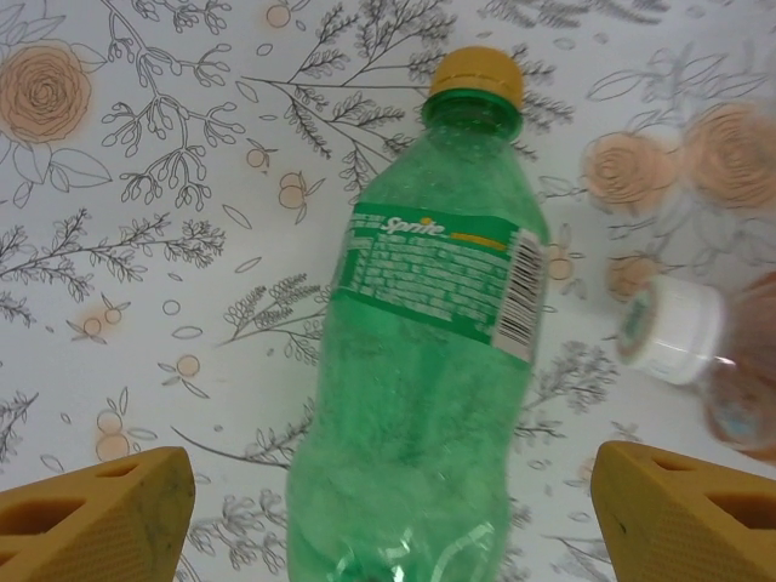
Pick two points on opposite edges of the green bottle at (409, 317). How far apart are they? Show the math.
True size ≈ 5.6 cm
Edges: (329, 305), (537, 337)
Size in the image = √((537 - 329)² + (337 - 305)²) = 210 px
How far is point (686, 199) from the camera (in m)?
0.17
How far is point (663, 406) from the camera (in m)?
0.17
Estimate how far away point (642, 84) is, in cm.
17.1
